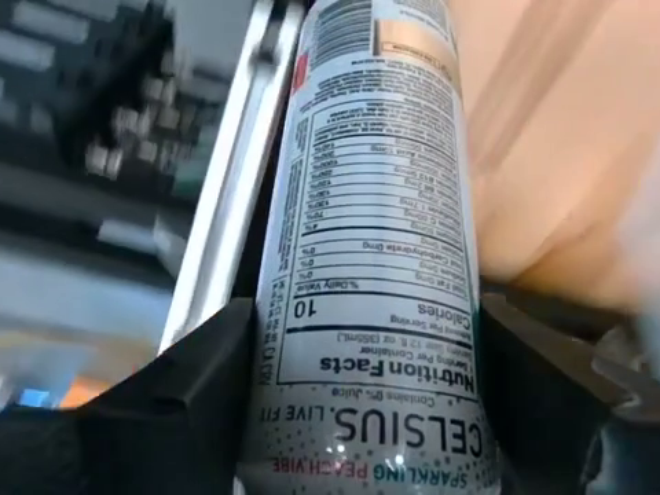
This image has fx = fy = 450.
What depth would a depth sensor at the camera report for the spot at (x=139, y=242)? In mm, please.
258 millimeters.
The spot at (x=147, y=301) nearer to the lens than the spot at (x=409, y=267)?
No.
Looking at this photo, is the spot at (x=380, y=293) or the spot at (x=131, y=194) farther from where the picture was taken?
The spot at (x=131, y=194).
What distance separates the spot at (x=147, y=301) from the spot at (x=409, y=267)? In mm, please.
250 millimeters.
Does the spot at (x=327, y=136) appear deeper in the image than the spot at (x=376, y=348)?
Yes.
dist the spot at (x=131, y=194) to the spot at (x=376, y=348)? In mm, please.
202 millimeters.
